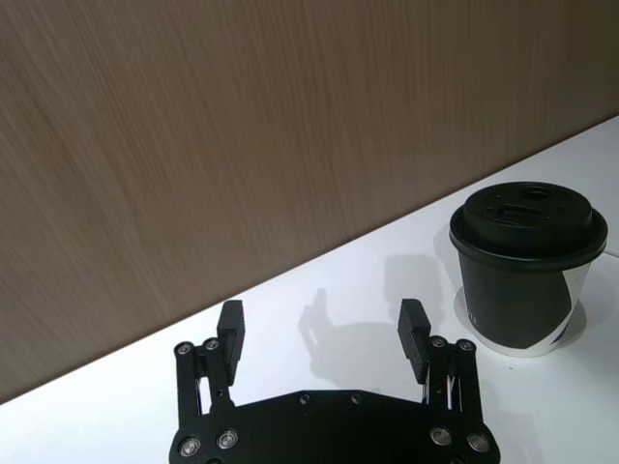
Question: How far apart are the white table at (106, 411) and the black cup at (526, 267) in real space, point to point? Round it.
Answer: 33 cm

